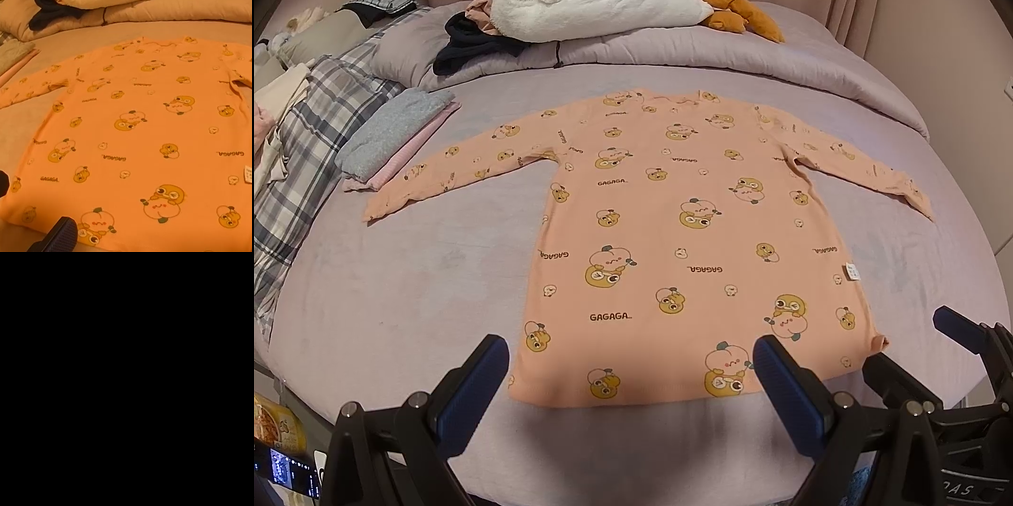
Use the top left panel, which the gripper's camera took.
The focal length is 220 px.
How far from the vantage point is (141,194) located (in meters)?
0.24

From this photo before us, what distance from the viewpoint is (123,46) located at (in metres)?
0.53

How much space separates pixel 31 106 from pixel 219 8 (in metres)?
0.57

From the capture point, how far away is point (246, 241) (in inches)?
6.60

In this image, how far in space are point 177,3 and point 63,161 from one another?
22.35 inches

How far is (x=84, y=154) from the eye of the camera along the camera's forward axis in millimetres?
304

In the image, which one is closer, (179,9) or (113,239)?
(113,239)

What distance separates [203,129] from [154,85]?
137mm

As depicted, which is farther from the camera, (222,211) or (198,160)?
(198,160)

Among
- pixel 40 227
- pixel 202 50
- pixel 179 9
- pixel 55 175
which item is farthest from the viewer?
pixel 179 9

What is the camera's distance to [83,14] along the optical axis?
28.74 inches

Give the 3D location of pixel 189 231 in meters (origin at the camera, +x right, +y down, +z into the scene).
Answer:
(0.063, 0.108, 0.194)

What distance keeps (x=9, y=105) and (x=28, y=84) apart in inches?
3.04

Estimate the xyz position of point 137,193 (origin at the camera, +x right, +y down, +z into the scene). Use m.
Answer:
(0.013, 0.078, 0.242)

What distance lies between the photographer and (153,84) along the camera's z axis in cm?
38.6

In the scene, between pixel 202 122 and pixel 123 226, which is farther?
pixel 202 122

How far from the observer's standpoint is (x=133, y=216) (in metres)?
0.22

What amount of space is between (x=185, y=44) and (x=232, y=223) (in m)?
0.41

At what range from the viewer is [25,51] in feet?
2.14

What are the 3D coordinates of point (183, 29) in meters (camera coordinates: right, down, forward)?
(0.148, -0.278, 0.553)

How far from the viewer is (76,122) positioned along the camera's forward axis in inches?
14.37

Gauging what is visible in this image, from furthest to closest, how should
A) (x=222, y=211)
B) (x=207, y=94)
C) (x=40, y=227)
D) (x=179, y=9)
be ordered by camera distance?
(x=179, y=9) → (x=207, y=94) → (x=40, y=227) → (x=222, y=211)

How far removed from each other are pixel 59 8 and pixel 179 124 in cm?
70.6
